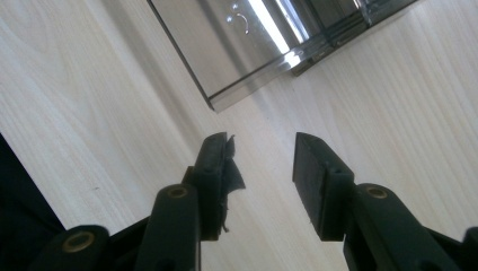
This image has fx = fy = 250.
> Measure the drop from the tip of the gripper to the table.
about 4.2 inches
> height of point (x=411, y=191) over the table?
about 0.0 inches
